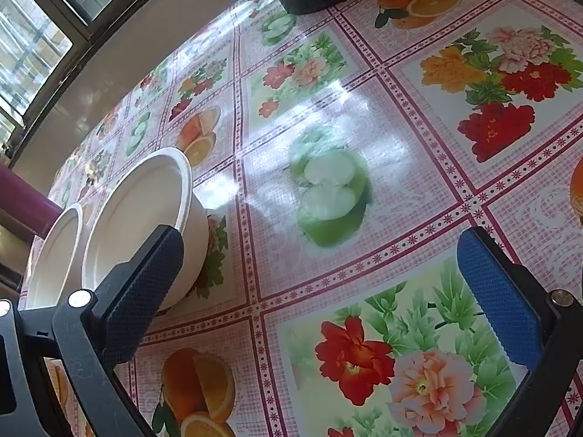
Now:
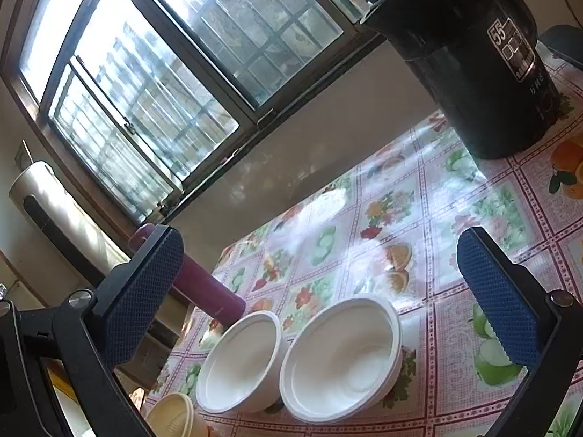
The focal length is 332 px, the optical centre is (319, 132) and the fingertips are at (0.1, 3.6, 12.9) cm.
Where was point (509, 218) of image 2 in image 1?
[328, 57]
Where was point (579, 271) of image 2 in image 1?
[420, 93]
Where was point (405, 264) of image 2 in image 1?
[212, 127]
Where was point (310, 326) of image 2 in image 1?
[108, 205]
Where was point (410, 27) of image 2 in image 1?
out of view
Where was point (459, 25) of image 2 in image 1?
out of view
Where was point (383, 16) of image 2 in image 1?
out of view
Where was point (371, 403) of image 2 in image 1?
[181, 293]
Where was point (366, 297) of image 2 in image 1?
[158, 154]
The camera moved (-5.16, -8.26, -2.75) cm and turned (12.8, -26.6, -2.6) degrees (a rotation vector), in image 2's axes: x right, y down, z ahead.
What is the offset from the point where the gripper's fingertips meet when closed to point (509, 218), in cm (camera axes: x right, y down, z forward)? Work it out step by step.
Same point in image 1: (328, 57)
Lens distortion: too large to triangulate
Estimated depth ≈ 27.3 cm
Right of the camera ≈ 18.3 cm
Down from the camera ≈ 8.3 cm
From the fingertips = (right, down, depth) − fingertips = (18.3, 8.3, 27.3) − (0.1, 3.6, 12.9) = (18.2, 4.7, 14.4) cm
If I closed now, would that point be between the fingertips? no
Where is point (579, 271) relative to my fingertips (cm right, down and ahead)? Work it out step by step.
Same point in image 1: (420, 93)
Lens distortion: too large to triangulate
Estimated depth ≈ 17.2 cm
Right of the camera ≈ 19.3 cm
Down from the camera ≈ 10.3 cm
From the fingertips = (right, down, depth) − fingertips = (19.3, 10.3, 17.2) − (0.1, 3.6, 12.9) = (19.2, 6.7, 4.3) cm
If I closed now, would that point be between the fingertips? no
